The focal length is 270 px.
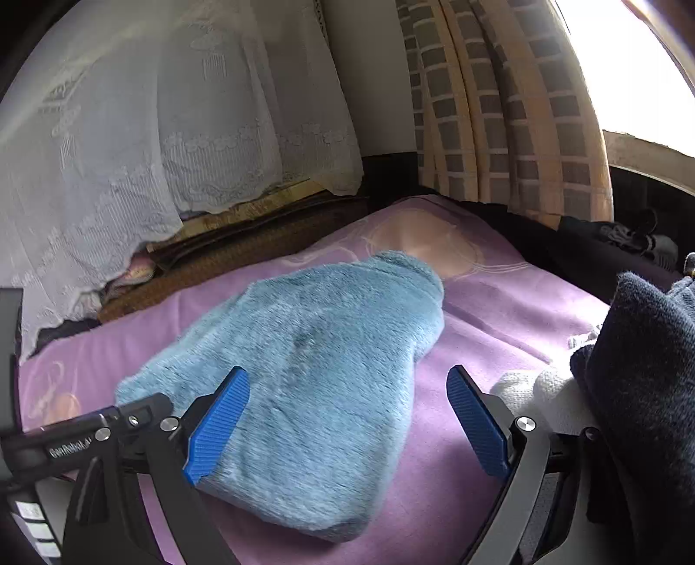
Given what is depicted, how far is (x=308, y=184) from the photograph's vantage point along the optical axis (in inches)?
22.65

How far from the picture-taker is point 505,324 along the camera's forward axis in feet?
0.752

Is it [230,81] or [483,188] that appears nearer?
[483,188]

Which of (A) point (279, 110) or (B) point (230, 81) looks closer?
(B) point (230, 81)

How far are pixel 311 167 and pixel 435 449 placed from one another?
605 mm

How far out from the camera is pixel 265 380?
0.468 feet

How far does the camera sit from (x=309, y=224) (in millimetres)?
605

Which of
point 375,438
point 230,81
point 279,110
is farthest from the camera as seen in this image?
point 279,110

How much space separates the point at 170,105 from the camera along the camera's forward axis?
1.133 feet

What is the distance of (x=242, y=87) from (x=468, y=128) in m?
0.470

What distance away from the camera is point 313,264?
0.333 meters

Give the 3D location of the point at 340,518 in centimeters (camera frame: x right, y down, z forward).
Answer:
(-0.4, 9.5, 8.5)

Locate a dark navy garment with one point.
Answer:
(643,391)

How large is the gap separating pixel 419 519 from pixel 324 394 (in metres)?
0.100

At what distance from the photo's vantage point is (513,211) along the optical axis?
0.363 metres

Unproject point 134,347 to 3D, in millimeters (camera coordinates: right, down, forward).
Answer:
(-287, 69, 266)

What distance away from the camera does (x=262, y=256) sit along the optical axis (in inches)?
22.58

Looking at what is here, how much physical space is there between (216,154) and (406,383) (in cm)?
53.0
